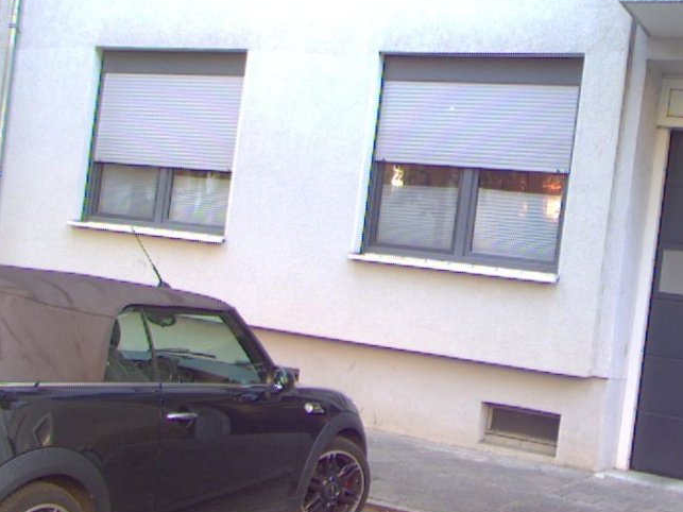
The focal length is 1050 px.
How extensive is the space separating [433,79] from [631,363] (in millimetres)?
3187

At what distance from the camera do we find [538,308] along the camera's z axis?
912 centimetres

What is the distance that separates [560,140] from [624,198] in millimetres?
788

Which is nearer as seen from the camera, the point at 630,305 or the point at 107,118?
the point at 630,305

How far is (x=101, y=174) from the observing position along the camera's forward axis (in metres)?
12.4

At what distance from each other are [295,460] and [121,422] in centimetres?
151

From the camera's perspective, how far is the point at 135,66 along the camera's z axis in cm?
1213

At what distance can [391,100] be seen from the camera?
1028 cm

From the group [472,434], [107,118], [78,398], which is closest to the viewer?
[78,398]

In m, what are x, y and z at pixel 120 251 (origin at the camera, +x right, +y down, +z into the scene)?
(-2.34, -0.03, 11.87)

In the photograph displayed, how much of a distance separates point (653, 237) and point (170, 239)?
16.8 feet

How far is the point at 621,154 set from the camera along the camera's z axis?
893 centimetres

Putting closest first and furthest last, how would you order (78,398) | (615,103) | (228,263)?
1. (78,398)
2. (615,103)
3. (228,263)

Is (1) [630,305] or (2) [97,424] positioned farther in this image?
(1) [630,305]

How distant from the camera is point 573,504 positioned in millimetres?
7639

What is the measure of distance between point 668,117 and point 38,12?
7.48 m

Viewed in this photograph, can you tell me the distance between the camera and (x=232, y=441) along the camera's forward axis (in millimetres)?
5473

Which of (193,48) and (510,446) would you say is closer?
(510,446)

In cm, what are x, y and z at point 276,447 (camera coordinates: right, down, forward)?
(-35, 104, 592)

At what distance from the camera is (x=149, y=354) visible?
5165 mm

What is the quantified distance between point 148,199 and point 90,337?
24.0 ft

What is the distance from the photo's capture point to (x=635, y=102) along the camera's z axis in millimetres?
8911

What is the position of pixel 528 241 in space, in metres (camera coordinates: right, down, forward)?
(1.73, -0.13, 9.50)
